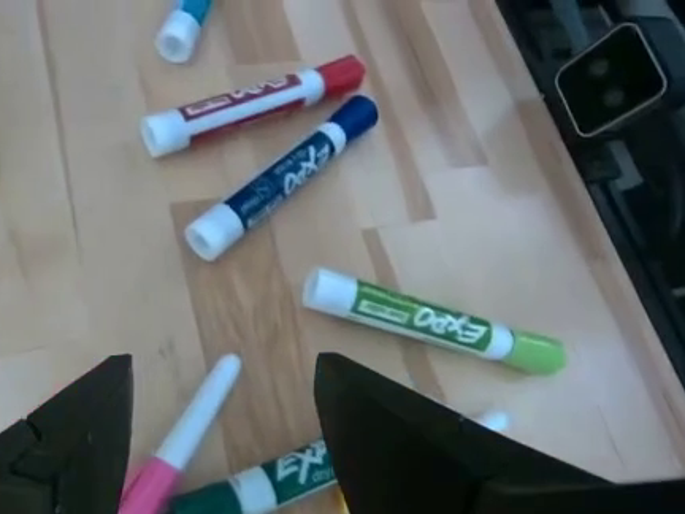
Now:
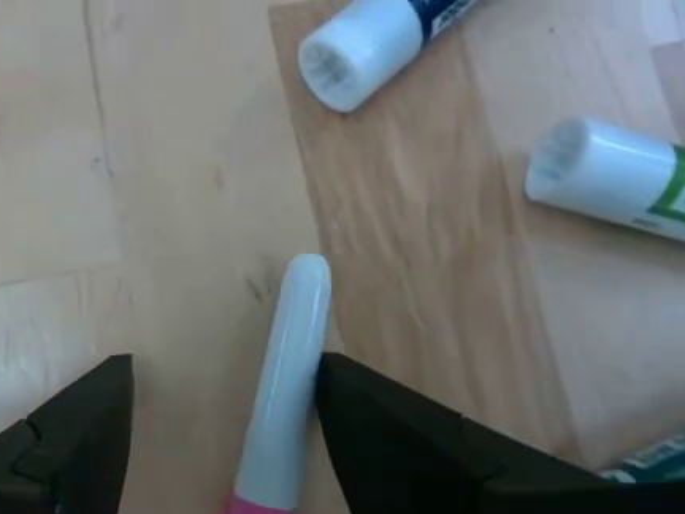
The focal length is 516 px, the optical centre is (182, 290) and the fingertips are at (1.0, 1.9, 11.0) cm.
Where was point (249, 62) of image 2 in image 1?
[160, 233]
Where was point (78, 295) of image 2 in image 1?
[67, 357]
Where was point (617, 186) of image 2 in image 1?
[334, 299]
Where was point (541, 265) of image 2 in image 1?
[310, 340]
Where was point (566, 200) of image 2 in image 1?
[318, 306]
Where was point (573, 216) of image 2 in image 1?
[325, 314]
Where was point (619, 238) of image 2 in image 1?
[346, 325]
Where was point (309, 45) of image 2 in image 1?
[189, 229]
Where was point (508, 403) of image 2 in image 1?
[296, 413]
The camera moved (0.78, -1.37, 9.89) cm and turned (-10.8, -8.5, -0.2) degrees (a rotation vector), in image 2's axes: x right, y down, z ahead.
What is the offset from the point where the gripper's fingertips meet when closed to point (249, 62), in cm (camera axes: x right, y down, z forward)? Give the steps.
Same point in image 1: (160, 233)
Lens distortion: small
Corrected for the turn = (160, 233) rotated by (10.8, 8.5, 0.2) degrees = (238, 131)
Disparity in y = 131 - 62 = 69 px
Pixels from centre = 131 - 290 = -159 px
Depth = (focal length · move down - pixels from centre · move ahead) / disparity = (516 · (-1.37) - (-159) · 9.89) / 69 = (-706.92 - (-1572.51)) / 69 = 865.59 / 69 = 12.5 cm
Right of the camera = (x - centre x) · depth / focal length = (249 - 182) · 12.5 / 516 = 1.6 cm
Down from the camera = (y - centre y) · depth / focal length = (62 - 290) · 12.5 / 516 = -5.5 cm
Offset = (right, down, depth) - fingertips = (1.6, -5.5, 12.5) - (1.0, 1.9, 11.0) = (0.6, -7.4, 1.5) cm
Between the fingers? no
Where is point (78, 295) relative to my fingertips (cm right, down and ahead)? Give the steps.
Same point in image 1: (67, 357)
Lens distortion: small
Corrected for the turn = (67, 357) rotated by (10.8, 8.5, 0.2) degrees = (146, 259)
Disparity in x = 146 - 78 = 68 px
Pixels from centre = 146 - 182 = -36 px
Depth = (focal length · move right - pixels from centre · move ahead) / disparity = (516 · 0.78 - (-36) · 9.89) / 68 = (402.48 - (-356.04)) / 68 = 758.52 / 68 = 11.2 cm
Right of the camera = (x - centre x) · depth / focal length = (78 - 182) · 11.2 / 516 = -2.3 cm
Down from the camera = (y - centre y) · depth / focal length = (295 - 290) · 11.2 / 516 = 0.1 cm
Offset = (right, down, depth) - fingertips = (-2.3, 0.1, 11.2) - (1.0, 1.9, 11.0) = (-3.3, -1.8, 0.2) cm
Between the fingers? maybe
